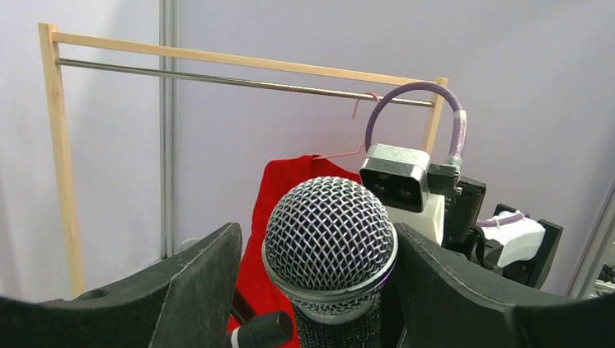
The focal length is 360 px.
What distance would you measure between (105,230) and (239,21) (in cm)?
59.1

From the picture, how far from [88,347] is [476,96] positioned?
782 mm

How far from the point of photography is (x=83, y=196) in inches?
31.05

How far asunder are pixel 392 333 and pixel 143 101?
851 millimetres

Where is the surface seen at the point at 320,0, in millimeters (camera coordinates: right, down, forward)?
(28, -374, 768)

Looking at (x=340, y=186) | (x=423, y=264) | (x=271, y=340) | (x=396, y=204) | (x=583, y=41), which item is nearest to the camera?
(x=423, y=264)

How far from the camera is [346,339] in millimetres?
145

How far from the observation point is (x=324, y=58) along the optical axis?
79.6 cm

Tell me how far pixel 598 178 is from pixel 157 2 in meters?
1.039

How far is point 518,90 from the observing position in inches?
26.88

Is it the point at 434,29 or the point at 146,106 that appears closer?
the point at 434,29

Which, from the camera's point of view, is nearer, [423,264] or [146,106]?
[423,264]

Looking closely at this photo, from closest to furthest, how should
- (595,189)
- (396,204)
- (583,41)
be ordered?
(396,204)
(583,41)
(595,189)

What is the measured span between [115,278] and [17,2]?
2.097ft

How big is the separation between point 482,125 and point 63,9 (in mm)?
833

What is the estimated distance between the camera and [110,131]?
81.9cm

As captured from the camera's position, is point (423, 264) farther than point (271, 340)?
No

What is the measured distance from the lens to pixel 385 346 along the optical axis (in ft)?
0.778

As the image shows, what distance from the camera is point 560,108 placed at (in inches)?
26.22

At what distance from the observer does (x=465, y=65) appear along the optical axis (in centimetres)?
70.5

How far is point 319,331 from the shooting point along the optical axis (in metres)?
0.143

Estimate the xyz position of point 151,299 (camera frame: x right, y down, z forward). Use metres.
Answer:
(-0.031, 0.025, 0.070)

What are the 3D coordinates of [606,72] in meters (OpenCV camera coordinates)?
(0.554, -0.187, 0.629)
